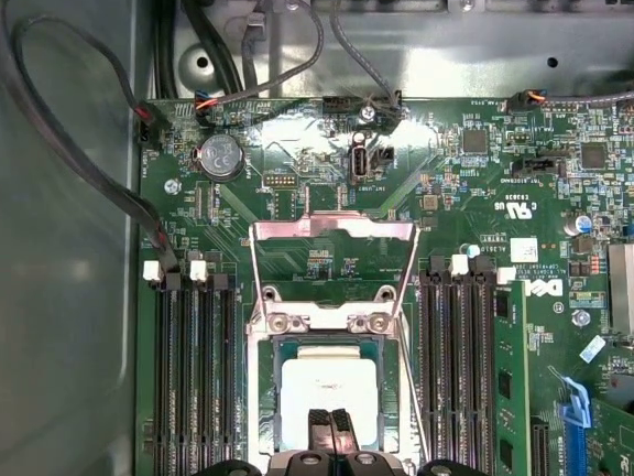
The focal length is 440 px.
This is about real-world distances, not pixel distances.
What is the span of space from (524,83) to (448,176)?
0.071 m

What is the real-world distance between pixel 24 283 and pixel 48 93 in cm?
6.3

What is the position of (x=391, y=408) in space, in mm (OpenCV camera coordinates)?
(34, 79, 200)

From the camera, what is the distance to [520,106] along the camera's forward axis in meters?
0.206

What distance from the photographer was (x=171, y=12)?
0.757 feet

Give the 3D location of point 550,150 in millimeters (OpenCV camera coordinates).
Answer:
(112, -42, 209)

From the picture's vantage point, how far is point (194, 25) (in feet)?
0.751

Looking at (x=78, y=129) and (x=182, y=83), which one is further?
(x=182, y=83)

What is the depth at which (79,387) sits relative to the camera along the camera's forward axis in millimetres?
158

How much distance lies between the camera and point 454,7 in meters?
0.230

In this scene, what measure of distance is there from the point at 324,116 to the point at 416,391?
13.7 centimetres

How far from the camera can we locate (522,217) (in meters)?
0.209

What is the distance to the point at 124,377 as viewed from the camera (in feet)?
0.636

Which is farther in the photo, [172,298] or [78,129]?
[172,298]

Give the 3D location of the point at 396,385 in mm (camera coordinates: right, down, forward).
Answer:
(37, 68, 201)

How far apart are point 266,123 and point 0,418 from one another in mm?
155

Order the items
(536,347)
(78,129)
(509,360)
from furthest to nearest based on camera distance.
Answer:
(536,347) → (509,360) → (78,129)

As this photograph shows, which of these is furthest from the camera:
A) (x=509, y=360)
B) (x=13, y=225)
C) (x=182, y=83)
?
(x=182, y=83)

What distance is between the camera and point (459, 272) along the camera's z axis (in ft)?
0.625

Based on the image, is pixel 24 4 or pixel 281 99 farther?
pixel 281 99

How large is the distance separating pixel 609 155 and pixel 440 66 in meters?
0.094

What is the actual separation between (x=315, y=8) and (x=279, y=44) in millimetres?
28

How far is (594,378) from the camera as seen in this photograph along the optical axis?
0.204 metres
